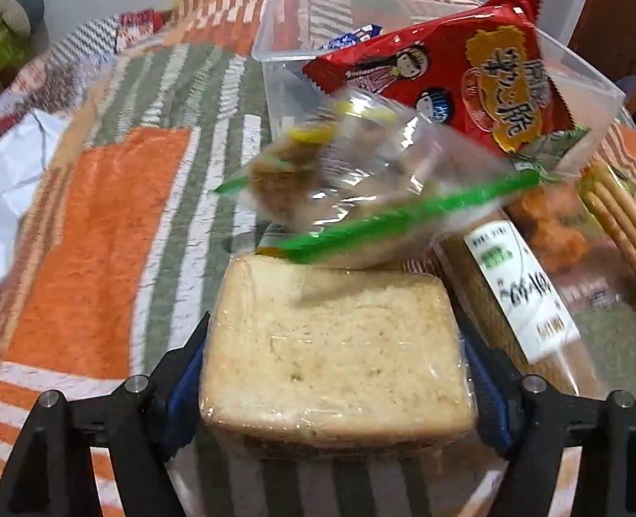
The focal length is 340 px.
Tell me the distance between the wrapped bread located at (336, 356) and the point at (518, 326).
6.5 cm
In terms of depth, which comes first from the camera: the point at (80, 207) or the point at (515, 330)?
the point at (515, 330)
distance from camera to the wrapped bread located at (336, 356)?
8.6 cm
Camera distance of the point at (305, 324)?
9.2 cm
